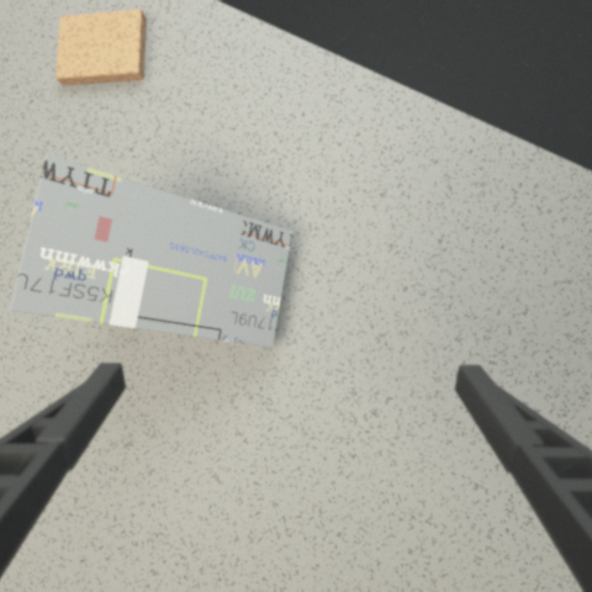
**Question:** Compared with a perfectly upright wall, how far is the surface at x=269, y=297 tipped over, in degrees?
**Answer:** 54

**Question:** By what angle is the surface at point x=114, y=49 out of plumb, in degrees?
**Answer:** 90

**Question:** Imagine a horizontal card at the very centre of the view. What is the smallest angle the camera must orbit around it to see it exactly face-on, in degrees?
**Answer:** 8

